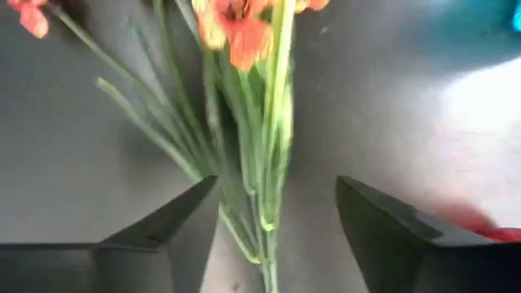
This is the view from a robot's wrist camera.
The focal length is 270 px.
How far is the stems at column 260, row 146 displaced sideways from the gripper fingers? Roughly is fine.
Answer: 1 cm to the left.
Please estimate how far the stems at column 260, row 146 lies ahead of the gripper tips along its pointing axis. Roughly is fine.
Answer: Approx. 3 cm.
